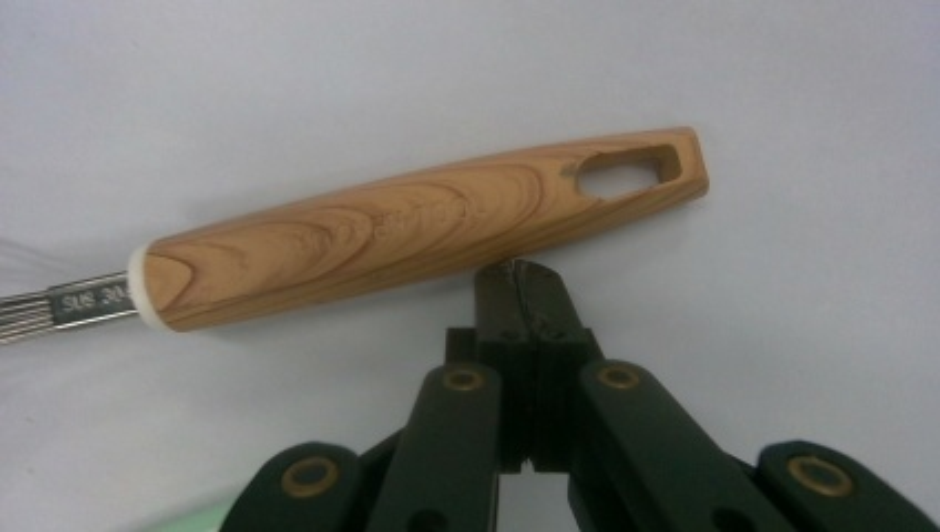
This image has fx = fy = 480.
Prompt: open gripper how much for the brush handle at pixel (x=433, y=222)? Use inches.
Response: My estimate is 1 inch.

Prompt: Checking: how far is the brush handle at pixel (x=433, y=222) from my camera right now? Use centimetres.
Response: 11 centimetres from the camera.

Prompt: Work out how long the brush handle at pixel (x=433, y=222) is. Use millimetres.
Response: I make the brush handle at pixel (x=433, y=222) about 134 millimetres.

